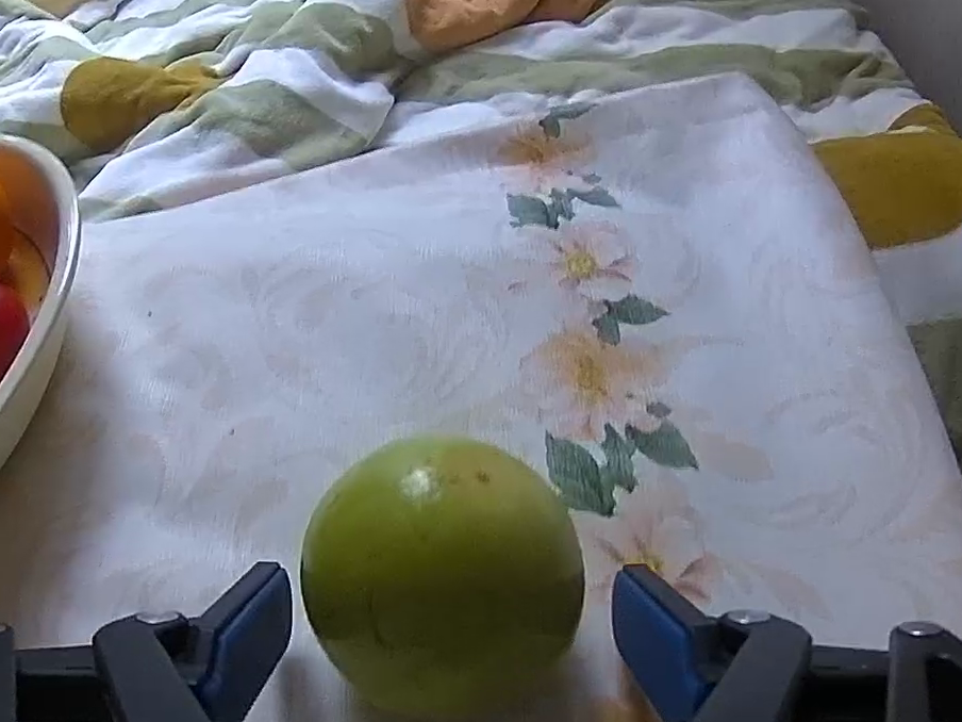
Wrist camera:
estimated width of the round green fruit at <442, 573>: 0.05 m
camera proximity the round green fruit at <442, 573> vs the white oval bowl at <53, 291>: the round green fruit
